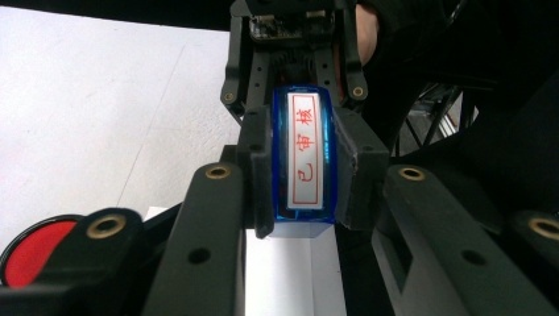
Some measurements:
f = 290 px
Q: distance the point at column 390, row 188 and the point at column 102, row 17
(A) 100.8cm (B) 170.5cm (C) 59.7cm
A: C
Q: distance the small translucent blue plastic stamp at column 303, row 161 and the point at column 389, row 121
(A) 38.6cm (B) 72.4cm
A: A
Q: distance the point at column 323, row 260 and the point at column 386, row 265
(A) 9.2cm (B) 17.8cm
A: B
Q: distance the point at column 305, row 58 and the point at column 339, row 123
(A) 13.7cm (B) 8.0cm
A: B
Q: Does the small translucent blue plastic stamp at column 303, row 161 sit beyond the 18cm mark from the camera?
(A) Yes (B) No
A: B
